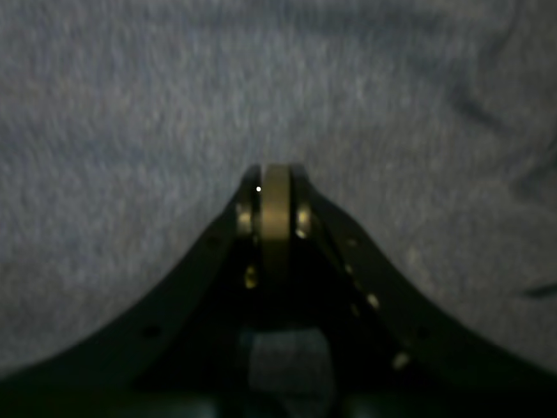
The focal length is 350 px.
depth of the point at [382, 308]: 2.4 inches
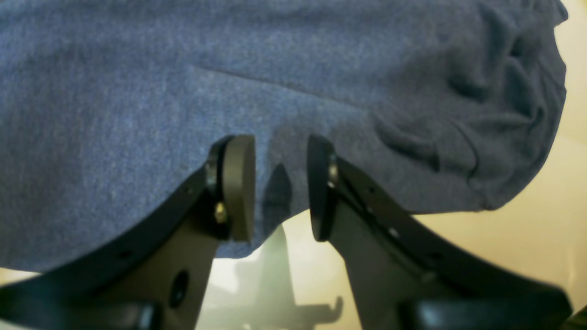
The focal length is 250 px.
depth of the point at [294, 283]: 6.2 inches
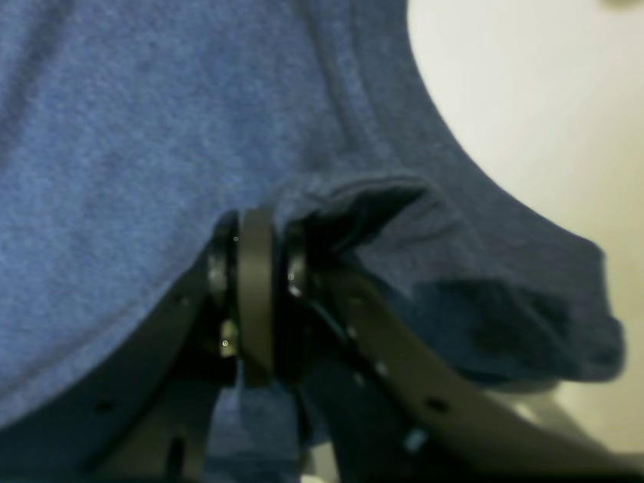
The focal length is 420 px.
depth of the point at [214, 194]: 6.2 inches
